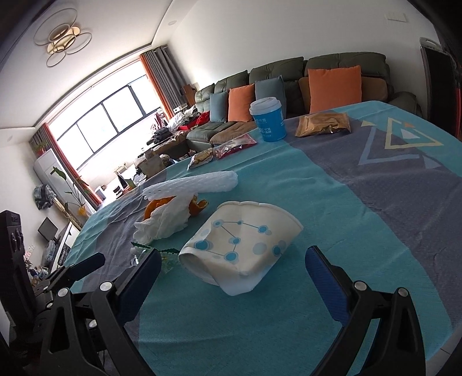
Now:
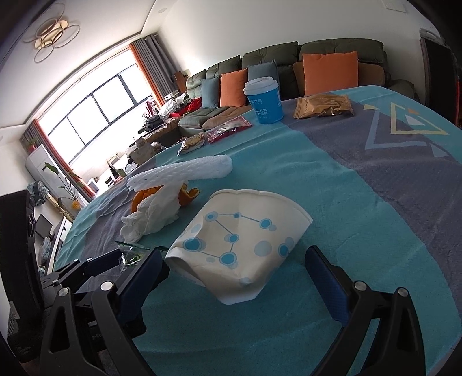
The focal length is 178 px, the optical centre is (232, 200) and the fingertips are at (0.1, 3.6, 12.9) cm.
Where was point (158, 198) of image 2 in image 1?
[171, 207]
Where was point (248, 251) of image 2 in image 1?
[247, 251]
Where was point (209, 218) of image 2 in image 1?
[216, 224]
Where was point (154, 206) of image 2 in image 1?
[167, 214]
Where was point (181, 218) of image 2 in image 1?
[189, 226]
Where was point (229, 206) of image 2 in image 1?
[233, 215]
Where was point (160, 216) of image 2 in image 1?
[172, 223]
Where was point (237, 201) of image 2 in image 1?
[240, 211]
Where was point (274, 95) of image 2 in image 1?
[277, 115]
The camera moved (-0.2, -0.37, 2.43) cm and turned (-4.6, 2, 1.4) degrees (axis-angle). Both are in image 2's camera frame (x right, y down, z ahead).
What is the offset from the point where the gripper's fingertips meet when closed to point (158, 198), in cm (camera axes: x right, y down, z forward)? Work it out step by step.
In image 1: (171, 207)
Lens distortion: small
Corrected for the turn = (171, 207) rotated by (4.6, -2, -1.4) degrees = (164, 194)
Parallax in x = 164 - 158 = 6 px, too small to triangulate
Depth ≈ 17.6 cm
Right of the camera ≈ -7.8 cm
Down from the camera ≈ -0.2 cm
Offset = (right, down, depth) - fingertips = (-7.8, -0.2, 17.6) - (0.1, 3.6, 12.9) = (-7.9, -3.8, 4.7) cm
Between the fingers? no
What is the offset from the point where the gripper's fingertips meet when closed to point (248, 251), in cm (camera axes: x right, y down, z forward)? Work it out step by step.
In image 1: (247, 251)
Lens distortion: too large to triangulate
Depth ≈ 9.5 cm
Right of the camera = (x - centre x) * depth / focal length = (248 - 232) * 9.5 / 178 = 0.9 cm
Down from the camera = (y - centre y) * depth / focal length = (251 - 200) * 9.5 / 178 = 2.7 cm
Offset = (right, down, depth) - fingertips = (0.9, 2.7, 9.5) - (0.1, 3.6, 12.9) = (0.8, -0.9, -3.4) cm
Between the fingers? maybe
